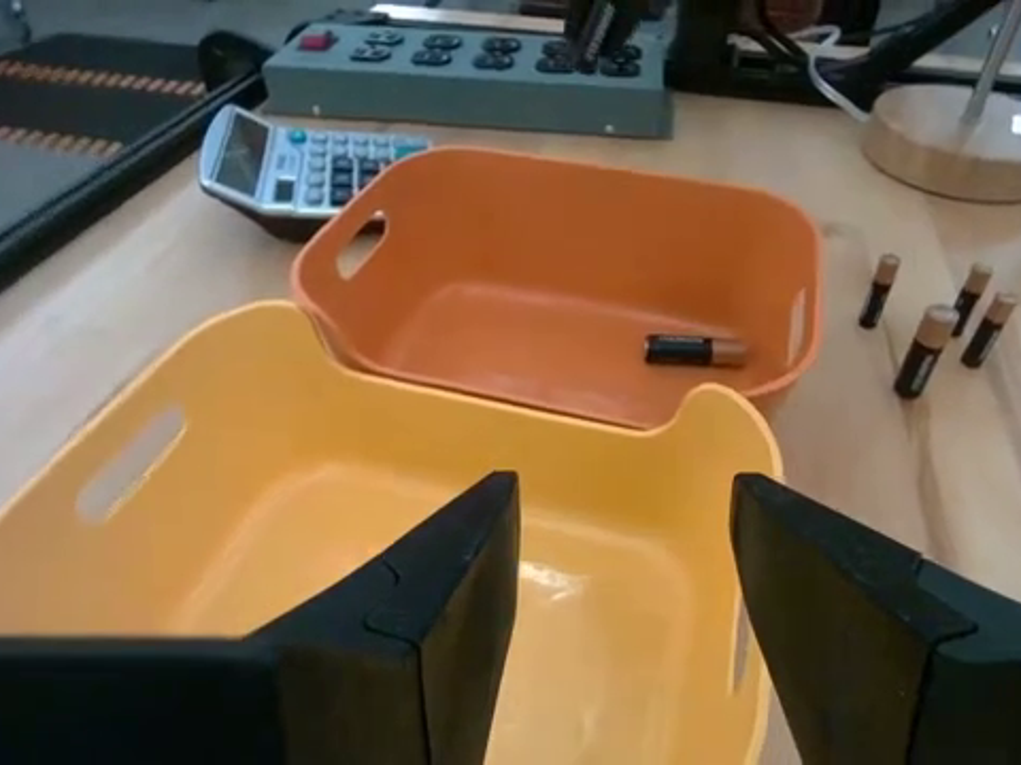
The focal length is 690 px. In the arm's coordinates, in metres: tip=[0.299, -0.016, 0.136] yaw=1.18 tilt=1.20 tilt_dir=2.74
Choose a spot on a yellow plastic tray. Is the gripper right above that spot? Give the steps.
Yellow plastic tray: pixel (139, 557)
Spot straight below the gripper: below the image
Gap right in the image ≈ -0.154 m
Gap up in the image ≈ 0.070 m
Image right, in the arm's axes = (cos(yaw), sin(yaw)) = (cos(1.18), sin(1.18)) = (0.381, 0.925)
Image up, in the arm's axes = (-sin(yaw), cos(yaw)) = (-0.925, 0.381)
Move = gap right · image right + gap up · image up = -0.154 · (0.381, 0.925) + 0.070 · (-0.925, 0.381) = (-0.123, -0.116) m
New position = tip + move = (0.299, -0.016) + (-0.123, -0.116) = (0.176, -0.132) m
Distance to move = √((-0.123)² + (-0.116)²) = 0.169 m
Lined up (within 0.02 m)? 0.169 ≥ 0.02, so no
